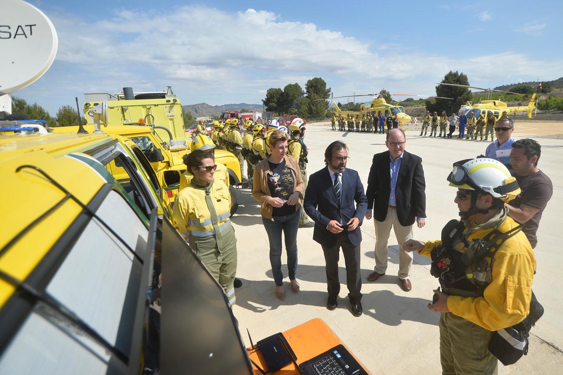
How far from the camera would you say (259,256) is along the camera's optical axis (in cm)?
461

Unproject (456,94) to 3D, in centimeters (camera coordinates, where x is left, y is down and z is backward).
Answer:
(-2477, -1315, -4025)

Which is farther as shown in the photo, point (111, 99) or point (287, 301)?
point (111, 99)

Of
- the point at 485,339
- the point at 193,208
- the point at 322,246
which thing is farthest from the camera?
the point at 322,246

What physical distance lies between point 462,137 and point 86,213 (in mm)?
21824

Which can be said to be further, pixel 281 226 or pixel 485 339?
pixel 281 226

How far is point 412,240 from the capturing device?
7.10 ft

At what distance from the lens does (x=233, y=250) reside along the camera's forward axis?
9.66 feet

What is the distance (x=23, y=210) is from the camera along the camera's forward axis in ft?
2.35

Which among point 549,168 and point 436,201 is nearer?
point 436,201

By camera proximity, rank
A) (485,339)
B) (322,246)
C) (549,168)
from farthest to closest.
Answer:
(549,168) > (322,246) > (485,339)

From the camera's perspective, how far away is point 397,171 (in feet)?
11.0

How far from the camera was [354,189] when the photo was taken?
9.84ft

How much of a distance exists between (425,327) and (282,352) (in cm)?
198

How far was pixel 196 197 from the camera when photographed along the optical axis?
8.50ft

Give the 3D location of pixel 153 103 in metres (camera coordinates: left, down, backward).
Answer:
(3.84, -2.53, -8.55)

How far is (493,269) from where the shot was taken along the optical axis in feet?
5.11

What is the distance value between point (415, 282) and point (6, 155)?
13.3ft

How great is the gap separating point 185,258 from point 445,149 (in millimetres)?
14930

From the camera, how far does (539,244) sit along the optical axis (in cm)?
443

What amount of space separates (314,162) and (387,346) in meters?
9.51

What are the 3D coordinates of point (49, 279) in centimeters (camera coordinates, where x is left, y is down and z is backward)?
(53, 21, -65)

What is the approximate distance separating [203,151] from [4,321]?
83.5 inches
